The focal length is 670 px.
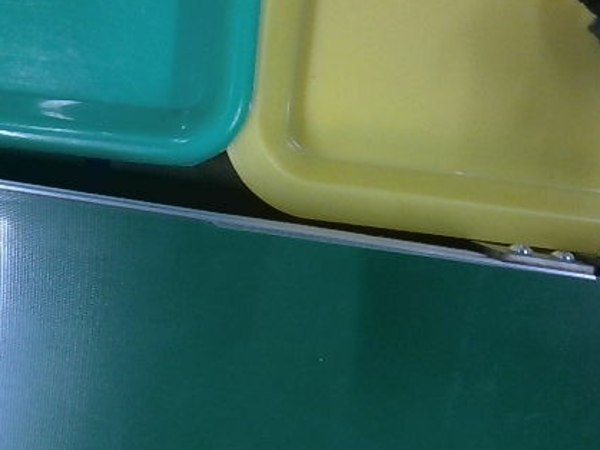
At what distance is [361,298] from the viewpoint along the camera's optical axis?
0.21 metres

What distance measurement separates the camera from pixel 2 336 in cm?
21.4

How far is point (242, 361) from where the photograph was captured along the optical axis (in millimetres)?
215

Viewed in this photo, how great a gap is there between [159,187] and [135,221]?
0.202ft

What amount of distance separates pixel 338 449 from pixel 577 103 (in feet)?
0.56

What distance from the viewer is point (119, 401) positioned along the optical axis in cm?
21.6

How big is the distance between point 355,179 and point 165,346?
98mm

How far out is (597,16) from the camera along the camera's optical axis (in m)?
0.26

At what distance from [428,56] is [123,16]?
0.399 feet

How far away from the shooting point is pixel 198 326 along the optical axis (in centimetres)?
21.4

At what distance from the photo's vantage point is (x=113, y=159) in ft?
0.82

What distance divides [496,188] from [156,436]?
162 mm

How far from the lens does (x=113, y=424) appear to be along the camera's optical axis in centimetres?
21.7

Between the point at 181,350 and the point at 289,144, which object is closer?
the point at 181,350

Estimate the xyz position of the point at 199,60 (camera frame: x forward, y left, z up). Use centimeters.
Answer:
(26.6, 3.9, 6.4)

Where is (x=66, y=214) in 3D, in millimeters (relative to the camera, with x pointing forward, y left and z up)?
(211, 73, 3)

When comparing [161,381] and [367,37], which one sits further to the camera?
[367,37]

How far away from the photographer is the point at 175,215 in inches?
8.33

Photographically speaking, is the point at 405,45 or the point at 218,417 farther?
the point at 405,45

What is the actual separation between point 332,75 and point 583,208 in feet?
0.37

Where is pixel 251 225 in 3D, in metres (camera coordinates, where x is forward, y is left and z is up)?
(0.213, 0.015, 0.000)
